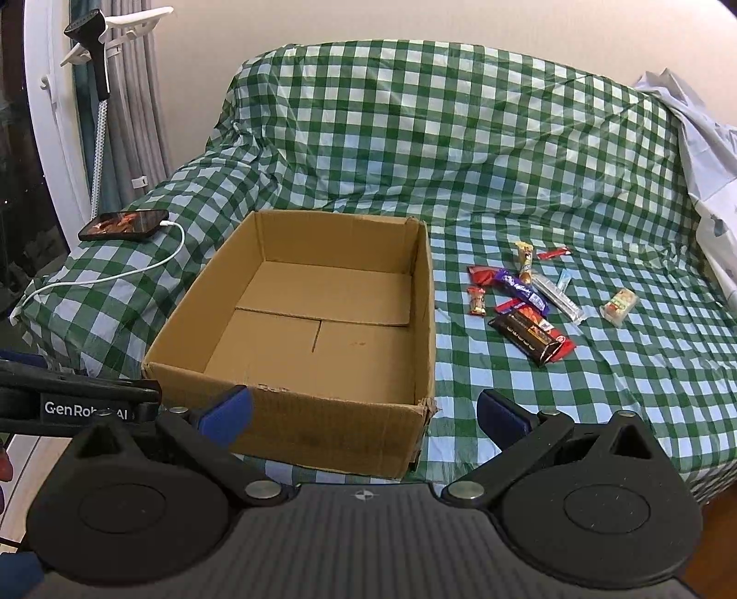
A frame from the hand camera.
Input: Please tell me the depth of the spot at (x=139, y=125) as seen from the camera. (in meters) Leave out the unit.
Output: 0.787
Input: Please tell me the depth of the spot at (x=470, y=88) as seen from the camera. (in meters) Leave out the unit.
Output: 0.644
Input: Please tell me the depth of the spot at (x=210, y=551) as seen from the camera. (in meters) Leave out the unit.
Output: 0.038
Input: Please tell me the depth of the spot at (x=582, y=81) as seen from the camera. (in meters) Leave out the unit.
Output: 0.584
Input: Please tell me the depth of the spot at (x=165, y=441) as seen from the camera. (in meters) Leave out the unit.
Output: 0.075
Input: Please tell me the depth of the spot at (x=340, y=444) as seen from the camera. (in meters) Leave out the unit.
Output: 0.309
